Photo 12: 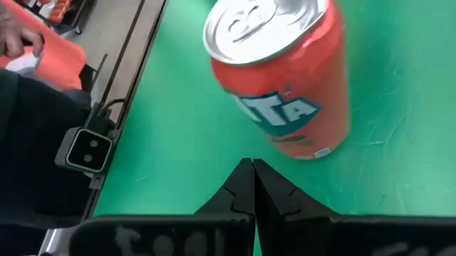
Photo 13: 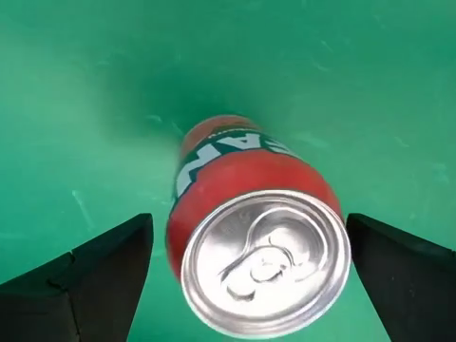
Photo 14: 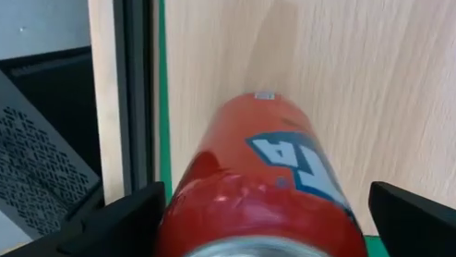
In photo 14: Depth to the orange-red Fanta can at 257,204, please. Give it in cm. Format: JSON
{"estimate_cm": 6.8}

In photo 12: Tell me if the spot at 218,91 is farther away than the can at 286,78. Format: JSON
{"estimate": true}

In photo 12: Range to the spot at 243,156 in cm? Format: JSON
{"estimate_cm": 21.0}

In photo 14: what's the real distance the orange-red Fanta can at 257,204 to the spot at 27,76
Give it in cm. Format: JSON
{"estimate_cm": 63.0}

